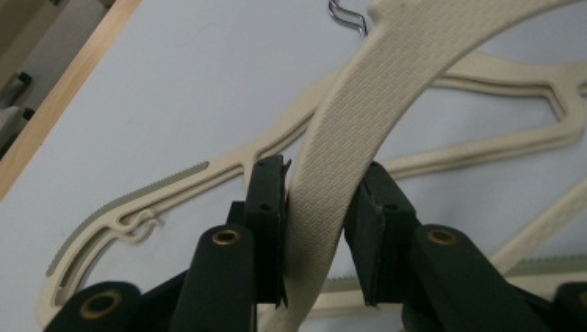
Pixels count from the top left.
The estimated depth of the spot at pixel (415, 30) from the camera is 72 millimetres.
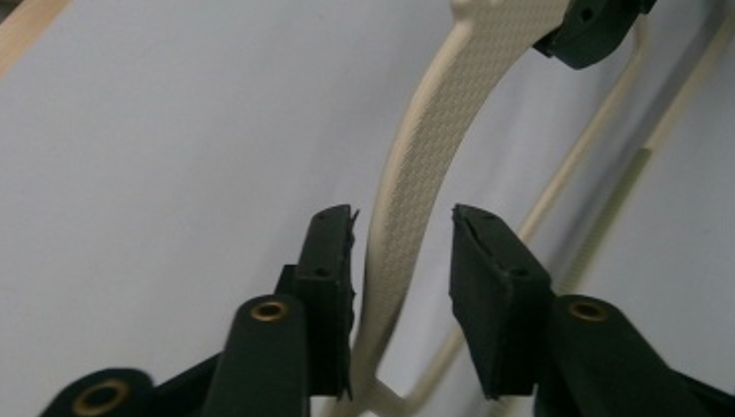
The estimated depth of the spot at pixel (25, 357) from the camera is 203 millimetres.
